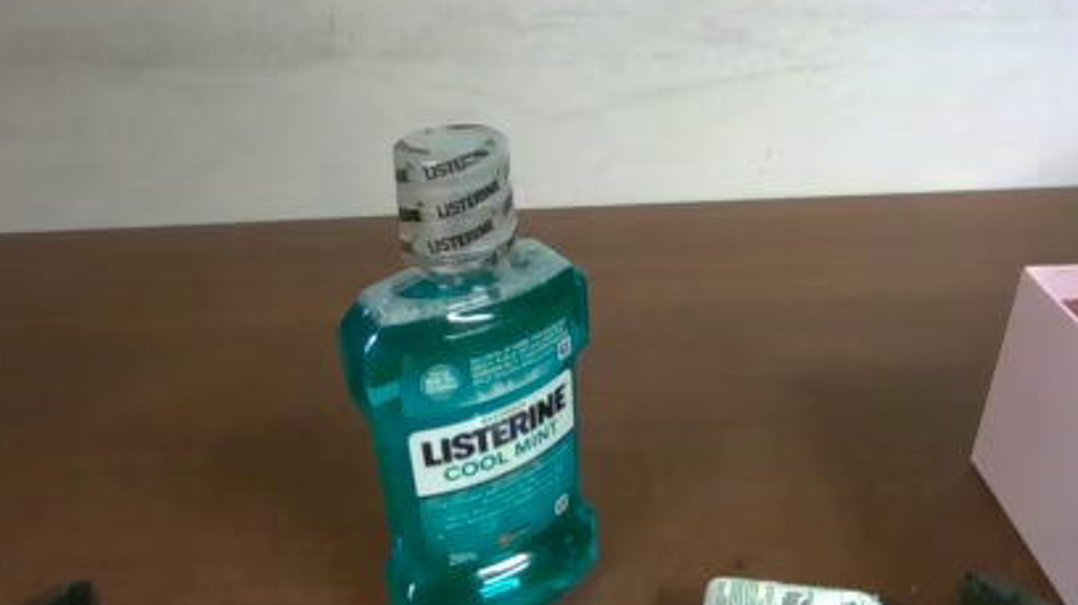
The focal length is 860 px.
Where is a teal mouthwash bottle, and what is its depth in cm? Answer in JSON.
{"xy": [463, 334], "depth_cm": 23.8}
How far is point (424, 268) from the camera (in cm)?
24.1
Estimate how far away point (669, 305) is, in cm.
49.5
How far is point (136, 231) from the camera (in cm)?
62.8
